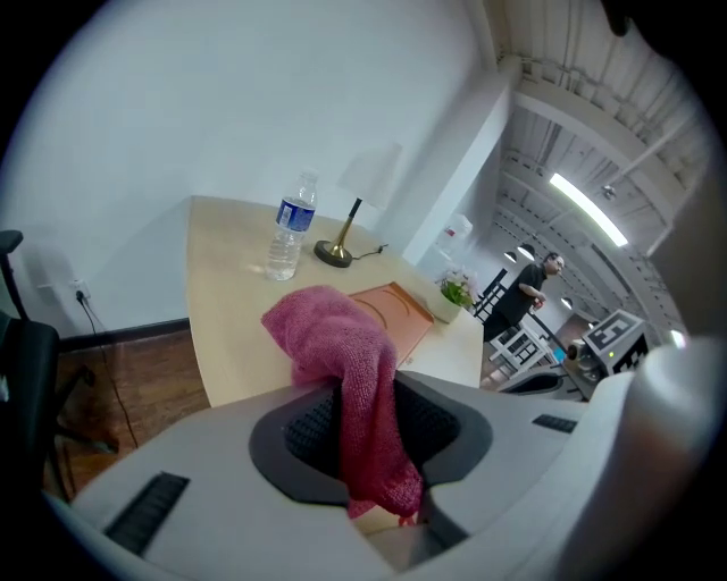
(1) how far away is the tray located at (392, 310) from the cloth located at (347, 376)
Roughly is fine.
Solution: Roughly 25 centimeters in a straight line.
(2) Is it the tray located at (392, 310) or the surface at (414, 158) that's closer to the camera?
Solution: The tray located at (392, 310).
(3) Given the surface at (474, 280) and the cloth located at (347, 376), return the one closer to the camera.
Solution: It's the cloth located at (347, 376).
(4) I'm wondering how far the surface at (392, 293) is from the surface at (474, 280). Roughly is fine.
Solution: Roughly 32 centimeters in a straight line.
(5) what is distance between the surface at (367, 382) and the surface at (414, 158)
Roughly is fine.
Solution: Roughly 143 centimeters.
